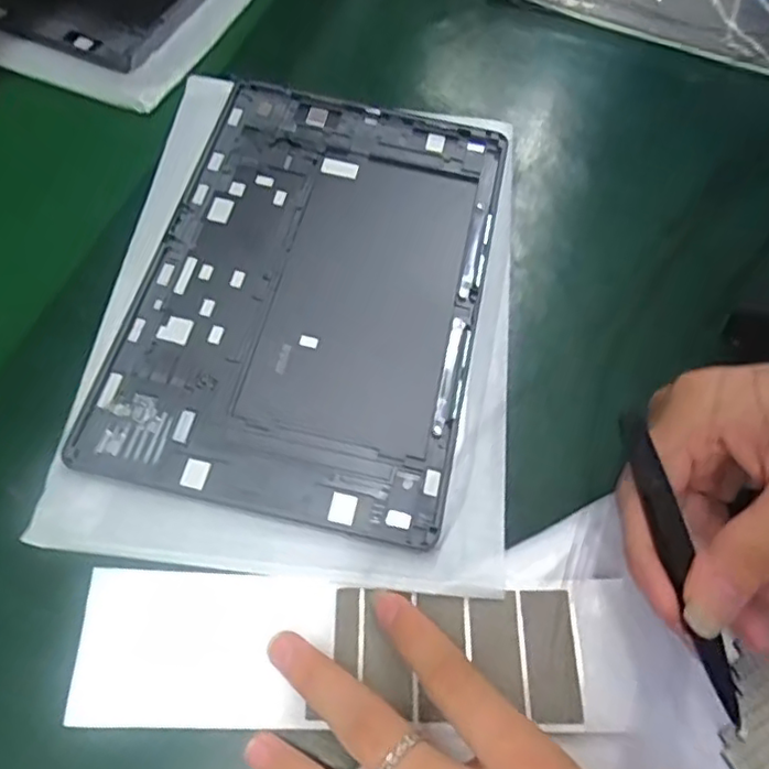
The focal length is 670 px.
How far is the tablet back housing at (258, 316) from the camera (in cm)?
34.5
